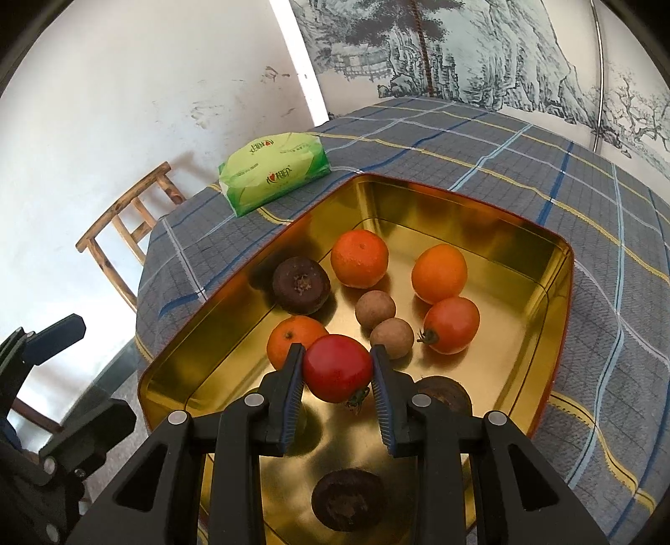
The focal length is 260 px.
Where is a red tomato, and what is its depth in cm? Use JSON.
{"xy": [336, 364], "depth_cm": 10.2}
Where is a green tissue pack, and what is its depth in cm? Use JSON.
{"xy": [275, 165], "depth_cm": 27.5}
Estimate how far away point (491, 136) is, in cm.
32.2
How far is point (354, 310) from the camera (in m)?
0.179
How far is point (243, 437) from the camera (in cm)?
6.1
